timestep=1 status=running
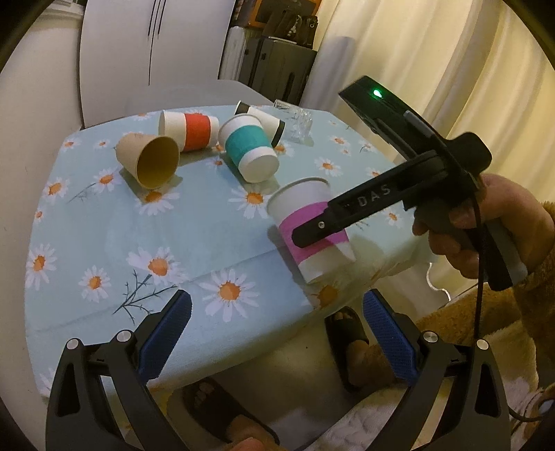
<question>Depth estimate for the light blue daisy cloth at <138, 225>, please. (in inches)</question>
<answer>8.1</answer>
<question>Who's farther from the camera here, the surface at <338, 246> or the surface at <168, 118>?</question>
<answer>surface at <168, 118></answer>
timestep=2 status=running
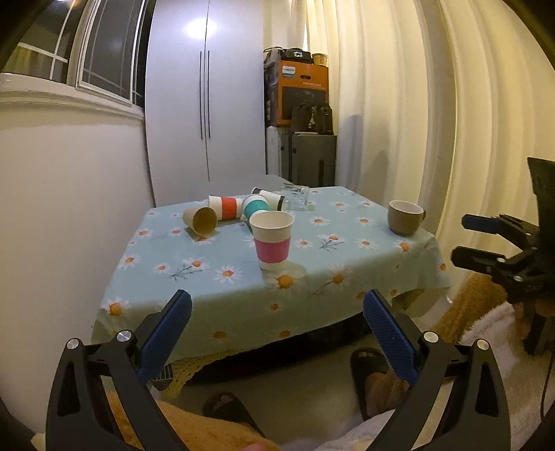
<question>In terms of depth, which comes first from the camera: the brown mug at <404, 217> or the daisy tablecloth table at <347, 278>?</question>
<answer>daisy tablecloth table</answer>
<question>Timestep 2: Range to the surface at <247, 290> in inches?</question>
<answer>13.3</answer>
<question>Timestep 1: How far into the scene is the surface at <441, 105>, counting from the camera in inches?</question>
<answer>22.0</answer>
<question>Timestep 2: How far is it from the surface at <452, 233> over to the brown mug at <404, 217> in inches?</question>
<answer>23.8</answer>
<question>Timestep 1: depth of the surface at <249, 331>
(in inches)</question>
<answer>6.8</answer>
